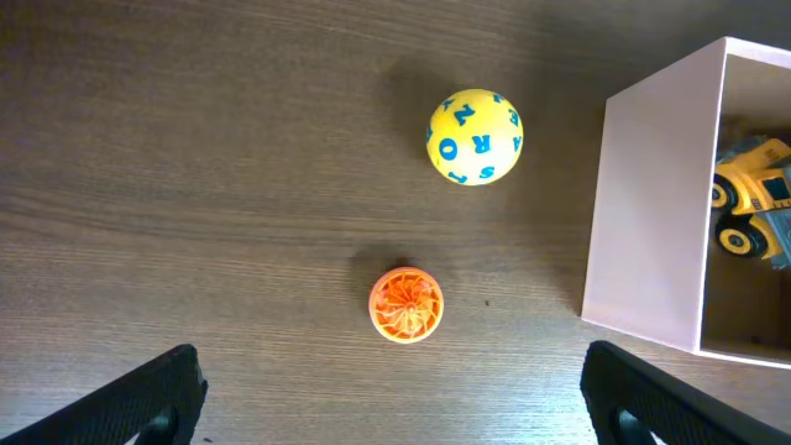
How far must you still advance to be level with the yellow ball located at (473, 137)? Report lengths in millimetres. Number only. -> 179
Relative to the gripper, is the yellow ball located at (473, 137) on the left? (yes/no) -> No.
